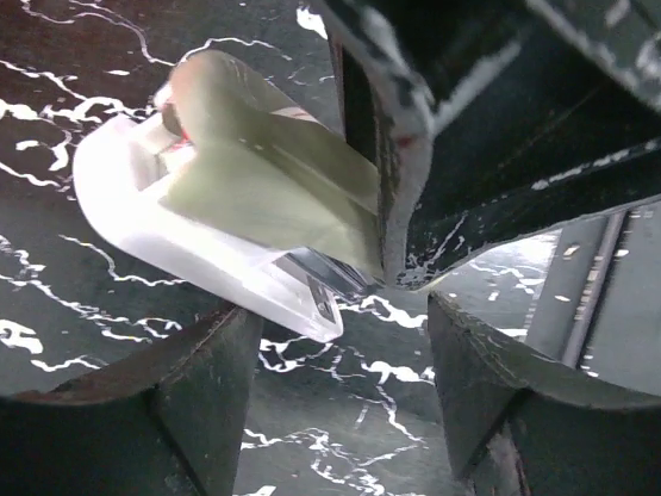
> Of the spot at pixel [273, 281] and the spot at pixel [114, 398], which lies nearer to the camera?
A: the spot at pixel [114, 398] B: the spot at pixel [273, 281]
A
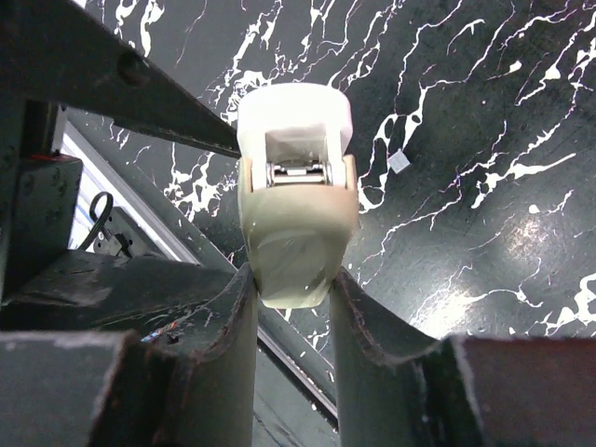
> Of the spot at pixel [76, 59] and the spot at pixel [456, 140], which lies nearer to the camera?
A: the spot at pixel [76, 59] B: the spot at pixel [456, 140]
A
